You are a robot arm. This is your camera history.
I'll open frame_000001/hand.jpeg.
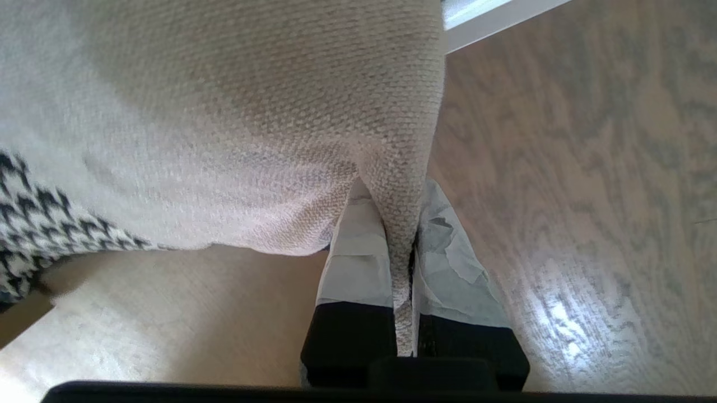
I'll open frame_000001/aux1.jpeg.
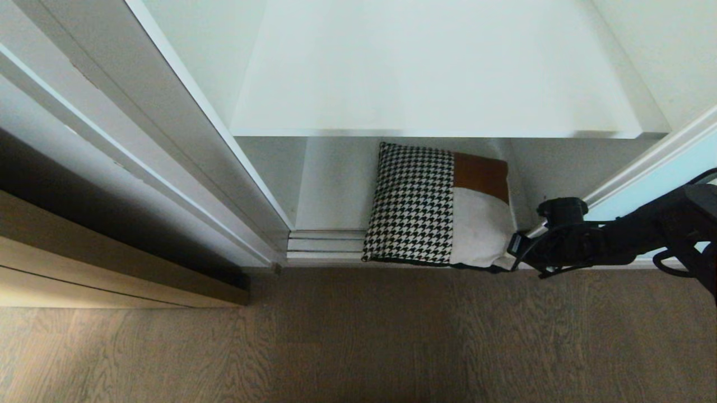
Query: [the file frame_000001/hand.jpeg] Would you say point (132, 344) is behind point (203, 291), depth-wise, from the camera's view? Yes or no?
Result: Yes
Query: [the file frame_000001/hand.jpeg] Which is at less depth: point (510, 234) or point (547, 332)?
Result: point (510, 234)
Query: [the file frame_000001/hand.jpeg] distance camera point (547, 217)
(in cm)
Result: 32.0
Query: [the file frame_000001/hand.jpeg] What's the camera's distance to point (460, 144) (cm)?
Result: 30.4
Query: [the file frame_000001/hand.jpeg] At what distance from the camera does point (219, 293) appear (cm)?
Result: 51.2
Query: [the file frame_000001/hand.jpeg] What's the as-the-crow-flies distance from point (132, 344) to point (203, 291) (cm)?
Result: 28.0
